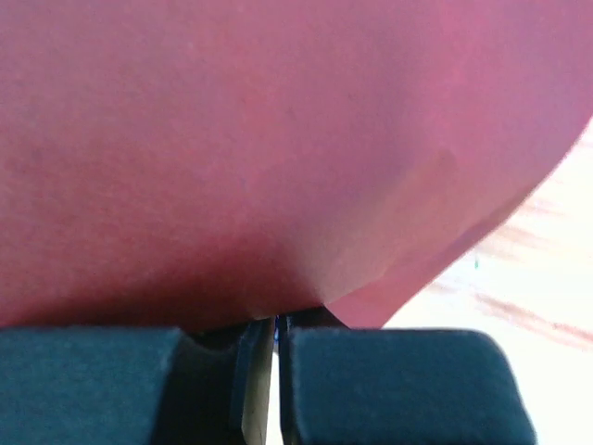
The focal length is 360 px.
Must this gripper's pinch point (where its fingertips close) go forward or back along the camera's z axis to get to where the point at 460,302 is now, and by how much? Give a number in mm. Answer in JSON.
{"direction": "forward", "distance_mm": 102}

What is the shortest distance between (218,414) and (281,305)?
0.039m

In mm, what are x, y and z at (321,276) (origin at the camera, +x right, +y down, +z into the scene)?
(7, 15, 94)

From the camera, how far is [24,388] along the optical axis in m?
0.030

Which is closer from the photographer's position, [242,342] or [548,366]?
[242,342]

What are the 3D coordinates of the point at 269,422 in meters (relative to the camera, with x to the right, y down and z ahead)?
(-0.017, 0.139, 0.247)

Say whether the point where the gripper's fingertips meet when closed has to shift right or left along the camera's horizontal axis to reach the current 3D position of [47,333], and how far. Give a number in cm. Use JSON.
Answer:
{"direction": "left", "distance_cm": 1.7}

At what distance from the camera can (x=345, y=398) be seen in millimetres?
30

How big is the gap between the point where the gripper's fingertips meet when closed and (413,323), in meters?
0.145

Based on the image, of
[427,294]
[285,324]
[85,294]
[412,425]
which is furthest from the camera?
[427,294]

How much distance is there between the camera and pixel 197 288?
7.1 cm

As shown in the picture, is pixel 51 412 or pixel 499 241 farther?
pixel 499 241

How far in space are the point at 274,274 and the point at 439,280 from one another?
20.1 centimetres

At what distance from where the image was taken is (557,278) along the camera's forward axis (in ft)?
0.828

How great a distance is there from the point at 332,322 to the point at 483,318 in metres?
0.214

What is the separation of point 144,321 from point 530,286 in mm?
270

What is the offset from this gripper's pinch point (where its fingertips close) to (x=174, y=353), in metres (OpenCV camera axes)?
(-0.005, -0.007, -0.114)

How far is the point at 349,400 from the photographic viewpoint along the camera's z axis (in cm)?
3.0

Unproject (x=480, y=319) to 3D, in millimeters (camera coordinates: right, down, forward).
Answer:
(131, 70, 251)

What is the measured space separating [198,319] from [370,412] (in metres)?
0.054

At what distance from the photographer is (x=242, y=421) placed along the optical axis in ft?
0.214

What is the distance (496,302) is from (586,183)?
10.7cm

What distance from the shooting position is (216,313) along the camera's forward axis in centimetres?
7.8

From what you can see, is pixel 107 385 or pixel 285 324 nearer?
pixel 107 385

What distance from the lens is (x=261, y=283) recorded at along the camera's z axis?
0.081m

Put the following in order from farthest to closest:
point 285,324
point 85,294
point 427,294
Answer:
point 427,294 → point 285,324 → point 85,294

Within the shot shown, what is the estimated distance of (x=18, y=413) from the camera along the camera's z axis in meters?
0.029
